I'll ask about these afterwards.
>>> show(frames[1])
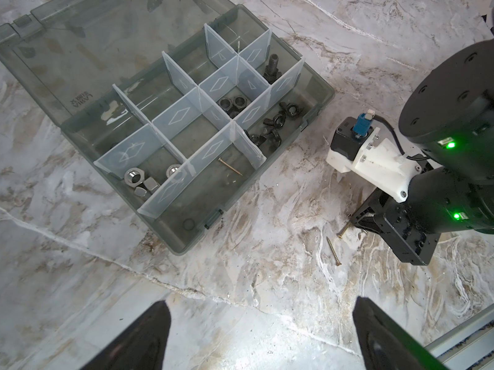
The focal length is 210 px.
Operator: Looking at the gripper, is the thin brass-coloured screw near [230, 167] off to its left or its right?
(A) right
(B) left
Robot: B
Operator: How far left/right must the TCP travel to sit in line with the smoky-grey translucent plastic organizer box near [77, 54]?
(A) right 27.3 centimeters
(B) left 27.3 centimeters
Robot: B
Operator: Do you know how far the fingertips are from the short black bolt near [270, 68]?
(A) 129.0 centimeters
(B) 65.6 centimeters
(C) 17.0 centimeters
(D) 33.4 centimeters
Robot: D
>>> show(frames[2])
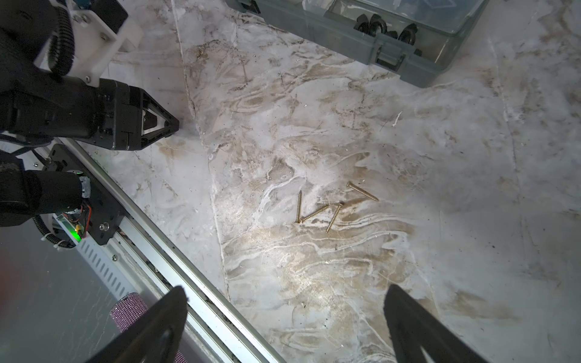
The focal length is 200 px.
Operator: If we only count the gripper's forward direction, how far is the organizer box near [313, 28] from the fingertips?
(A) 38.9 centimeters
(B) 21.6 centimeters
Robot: B
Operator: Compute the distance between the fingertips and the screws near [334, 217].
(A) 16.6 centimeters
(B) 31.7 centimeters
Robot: A
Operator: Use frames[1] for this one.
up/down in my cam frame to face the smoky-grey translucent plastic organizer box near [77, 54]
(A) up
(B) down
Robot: A
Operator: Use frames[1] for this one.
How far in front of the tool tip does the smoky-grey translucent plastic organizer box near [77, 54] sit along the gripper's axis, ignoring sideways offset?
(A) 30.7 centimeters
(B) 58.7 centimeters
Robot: A
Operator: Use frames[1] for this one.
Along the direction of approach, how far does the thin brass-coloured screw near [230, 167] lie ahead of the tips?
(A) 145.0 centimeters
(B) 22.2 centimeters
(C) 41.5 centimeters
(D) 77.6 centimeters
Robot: B
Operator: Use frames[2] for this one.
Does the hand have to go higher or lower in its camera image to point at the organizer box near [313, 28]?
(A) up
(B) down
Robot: A
